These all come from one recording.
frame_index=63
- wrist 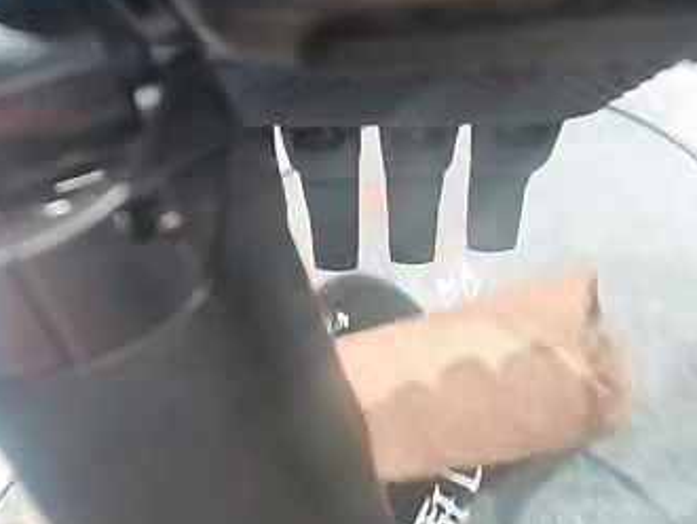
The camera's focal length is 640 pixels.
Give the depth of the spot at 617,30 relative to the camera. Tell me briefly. It's about 2.2 in away.
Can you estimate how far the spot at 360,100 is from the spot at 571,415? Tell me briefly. 9.5 in
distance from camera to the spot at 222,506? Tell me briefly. Maybe 2.7 in.
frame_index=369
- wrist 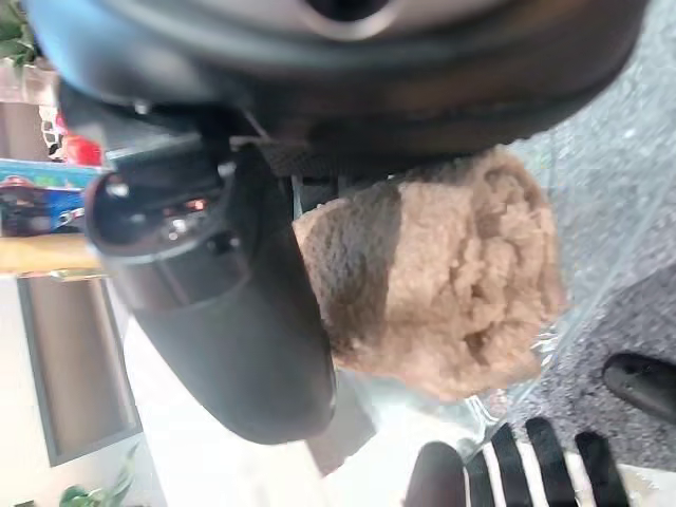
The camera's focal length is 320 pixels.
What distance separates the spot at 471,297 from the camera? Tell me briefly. About 2.9 in from the camera.
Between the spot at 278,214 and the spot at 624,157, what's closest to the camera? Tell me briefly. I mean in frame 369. It looks like the spot at 278,214 is nearer.
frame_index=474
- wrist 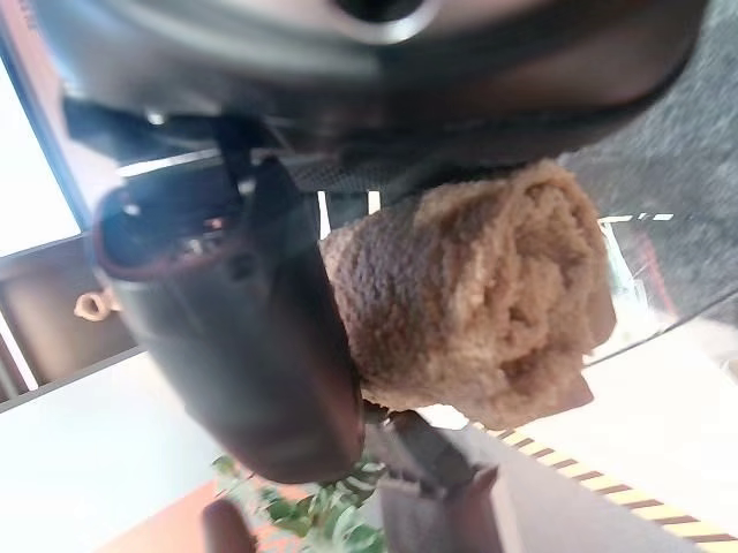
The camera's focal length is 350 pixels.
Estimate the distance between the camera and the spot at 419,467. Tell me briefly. Roughly 6.3 in.
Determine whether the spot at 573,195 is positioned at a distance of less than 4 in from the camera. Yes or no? yes
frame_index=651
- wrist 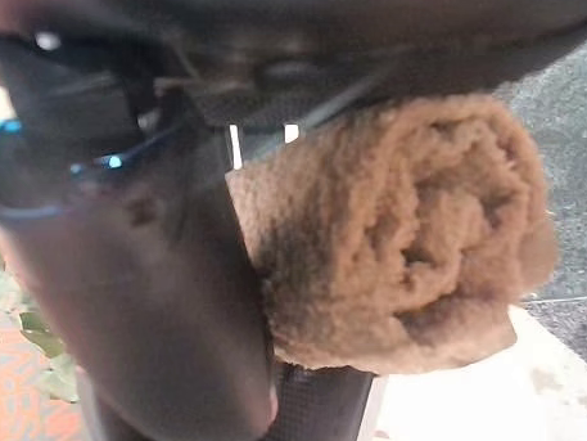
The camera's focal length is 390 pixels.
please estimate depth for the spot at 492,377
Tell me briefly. Depth: 25.1 in.
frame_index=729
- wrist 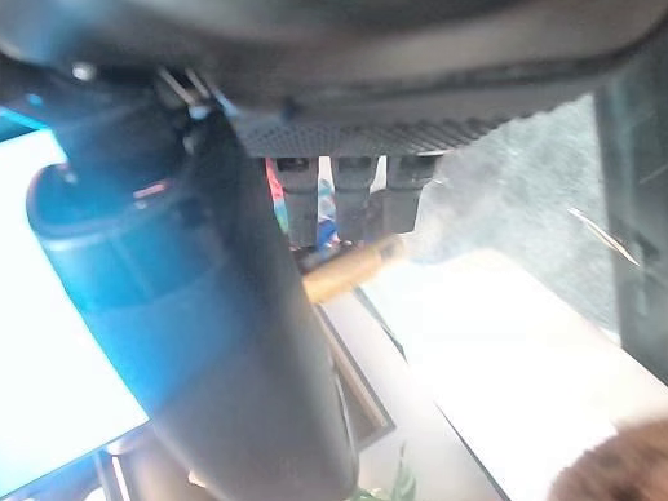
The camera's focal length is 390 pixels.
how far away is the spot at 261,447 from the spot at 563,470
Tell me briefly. It comes to 4.5 in.
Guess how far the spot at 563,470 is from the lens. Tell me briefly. 5.2 in.
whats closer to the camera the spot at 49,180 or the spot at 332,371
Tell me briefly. the spot at 49,180
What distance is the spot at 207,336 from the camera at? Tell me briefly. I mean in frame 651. About 2.7 in from the camera.
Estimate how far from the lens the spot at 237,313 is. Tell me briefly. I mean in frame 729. Approximately 2.5 in.
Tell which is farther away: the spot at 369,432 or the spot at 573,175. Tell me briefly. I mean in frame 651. It's the spot at 573,175.
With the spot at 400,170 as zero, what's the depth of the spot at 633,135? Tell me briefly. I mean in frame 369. It's 12.4 in deeper.
